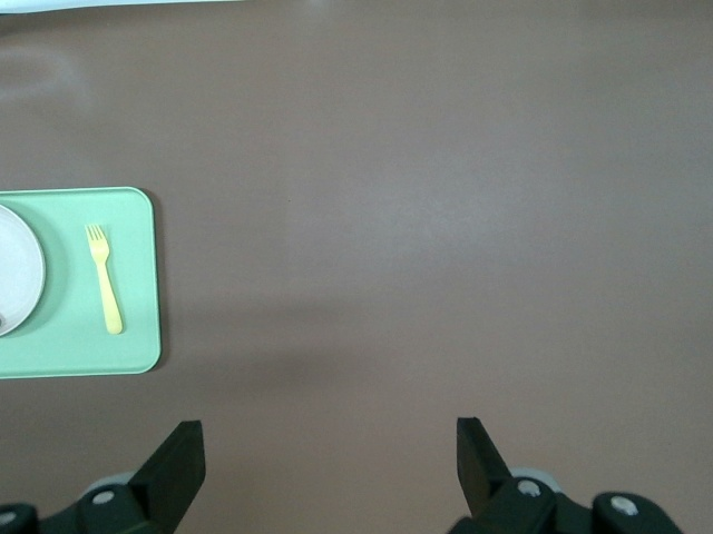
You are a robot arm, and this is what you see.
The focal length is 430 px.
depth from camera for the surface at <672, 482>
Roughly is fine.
25 inches
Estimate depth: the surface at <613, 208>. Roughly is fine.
24 inches
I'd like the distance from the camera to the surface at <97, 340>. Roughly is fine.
24 inches
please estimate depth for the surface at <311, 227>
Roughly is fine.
24 inches
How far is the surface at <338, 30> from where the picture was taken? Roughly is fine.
24 inches
